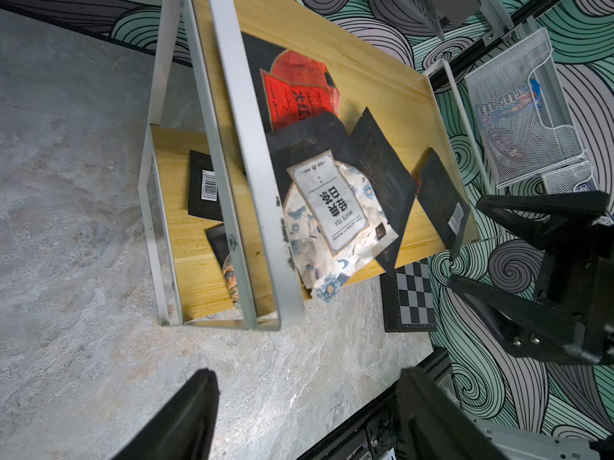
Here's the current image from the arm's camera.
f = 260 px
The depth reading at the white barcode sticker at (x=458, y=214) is 0.27 meters.
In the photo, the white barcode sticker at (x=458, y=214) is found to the right of the gripper.
